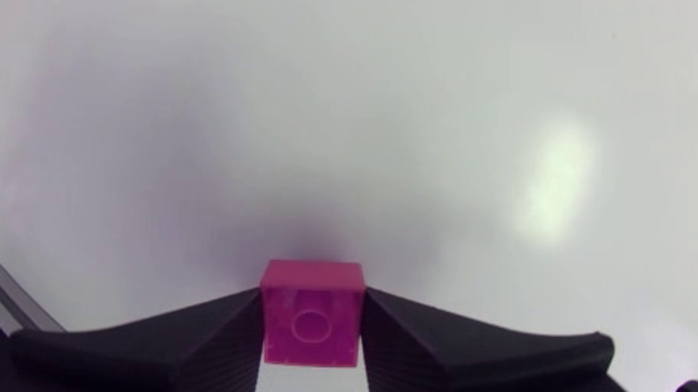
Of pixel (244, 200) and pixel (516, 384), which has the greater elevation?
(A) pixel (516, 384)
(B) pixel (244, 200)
A
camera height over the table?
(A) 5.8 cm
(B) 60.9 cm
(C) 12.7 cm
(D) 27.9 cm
C
